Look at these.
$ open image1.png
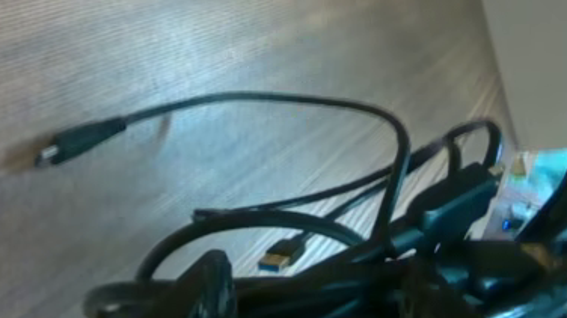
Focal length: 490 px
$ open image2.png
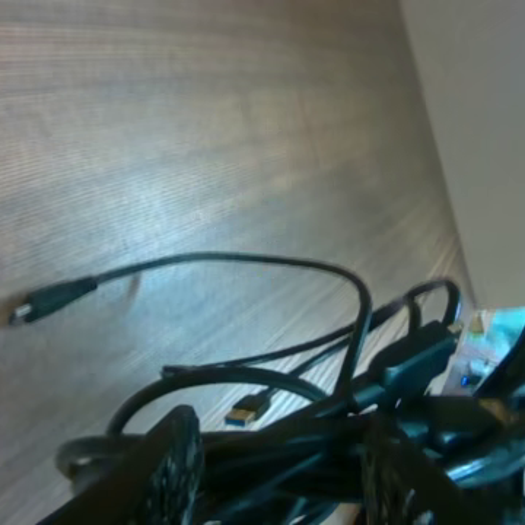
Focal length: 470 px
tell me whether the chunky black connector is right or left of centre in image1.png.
Left.

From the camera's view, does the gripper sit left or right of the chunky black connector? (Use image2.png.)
Right.

